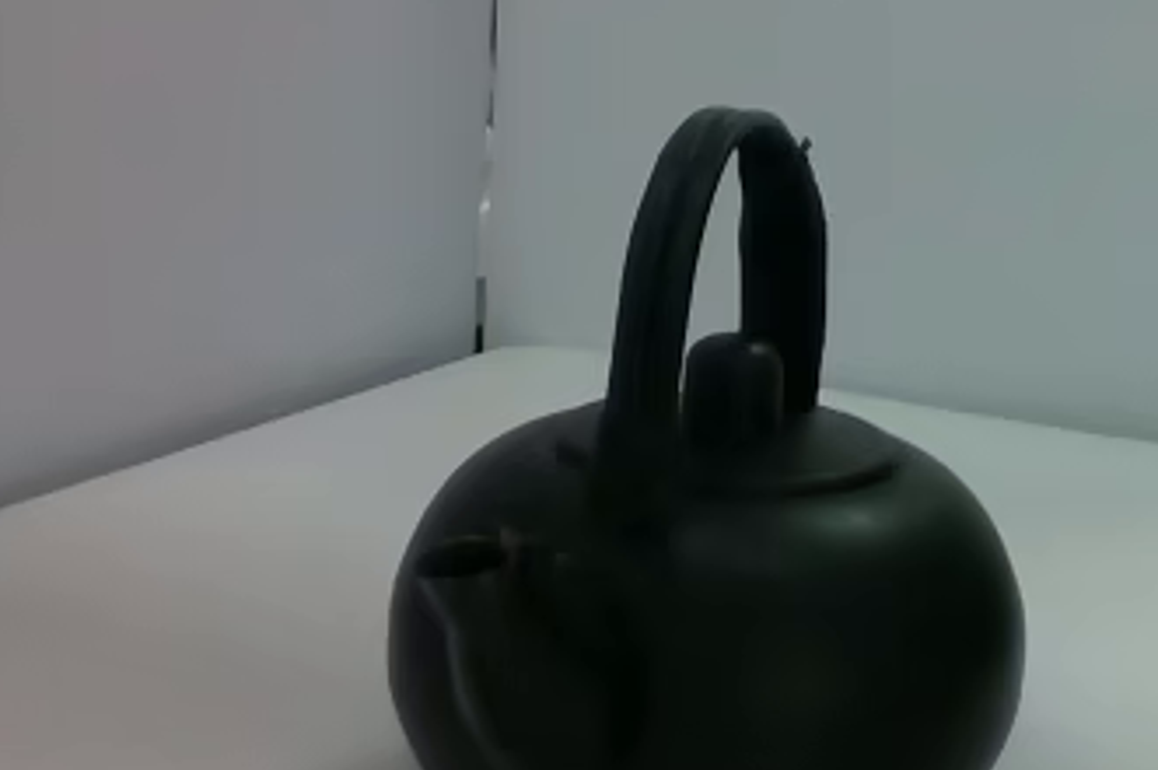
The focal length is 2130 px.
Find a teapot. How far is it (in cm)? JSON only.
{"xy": [708, 628], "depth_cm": 39.4}
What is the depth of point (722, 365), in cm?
42.5
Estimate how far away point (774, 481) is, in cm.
41.7
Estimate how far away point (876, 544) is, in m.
0.41
